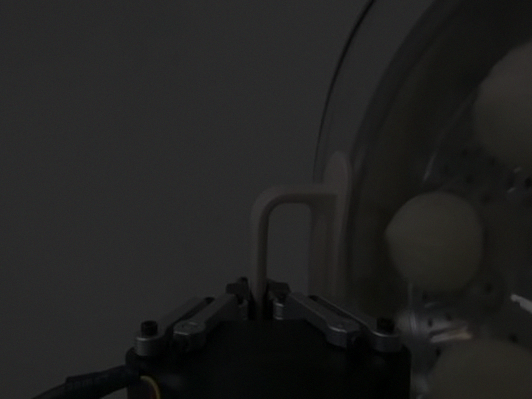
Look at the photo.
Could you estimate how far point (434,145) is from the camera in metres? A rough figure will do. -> 0.31 meters
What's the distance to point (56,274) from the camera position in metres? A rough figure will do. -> 0.52 meters
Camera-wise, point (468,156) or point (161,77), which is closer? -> point (468,156)
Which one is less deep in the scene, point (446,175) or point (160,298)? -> point (446,175)
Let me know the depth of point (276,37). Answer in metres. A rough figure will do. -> 0.49 meters
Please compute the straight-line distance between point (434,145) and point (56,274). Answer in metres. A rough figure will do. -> 0.54 meters
